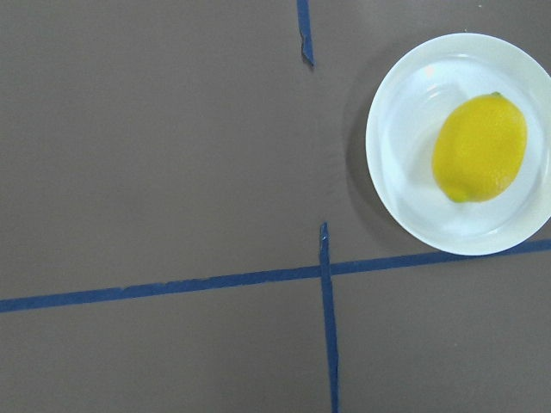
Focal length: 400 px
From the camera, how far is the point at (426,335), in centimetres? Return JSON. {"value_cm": 34.7}
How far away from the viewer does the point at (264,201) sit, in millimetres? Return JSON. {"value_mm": 336}
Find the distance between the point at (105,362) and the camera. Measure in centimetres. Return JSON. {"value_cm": 32.0}
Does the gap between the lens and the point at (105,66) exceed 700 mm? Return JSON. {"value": false}
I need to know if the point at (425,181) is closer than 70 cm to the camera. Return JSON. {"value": true}
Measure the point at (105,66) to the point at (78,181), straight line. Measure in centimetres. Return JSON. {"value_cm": 9.6}
